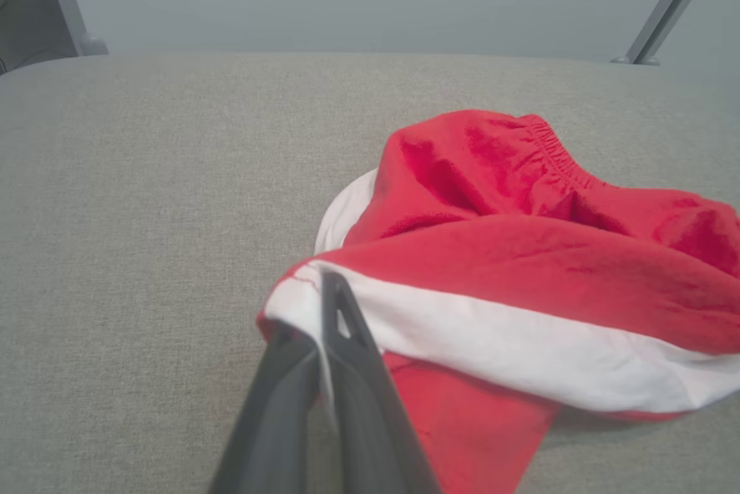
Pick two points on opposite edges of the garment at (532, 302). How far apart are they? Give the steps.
True size ≈ 18.0 cm
Edges: (385, 148), (644, 419)
Size in the image = √((644 − 385)² + (419 − 148)²) = 375 px
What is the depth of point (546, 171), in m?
0.246
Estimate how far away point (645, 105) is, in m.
0.385
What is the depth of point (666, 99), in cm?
40.0
